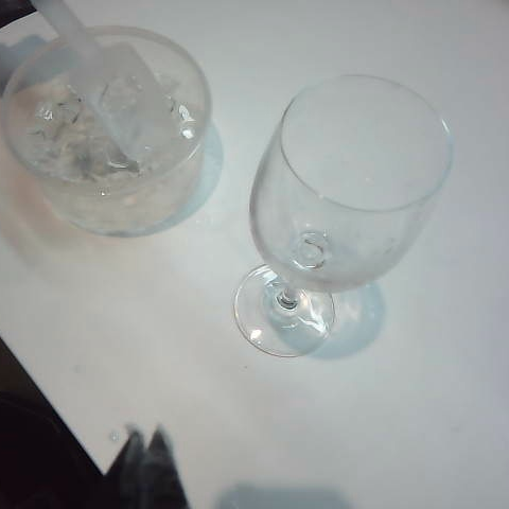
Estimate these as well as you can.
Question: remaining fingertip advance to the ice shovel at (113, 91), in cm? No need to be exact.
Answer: roughly 33 centimeters

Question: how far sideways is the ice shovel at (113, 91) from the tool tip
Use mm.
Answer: left by 62 millimeters

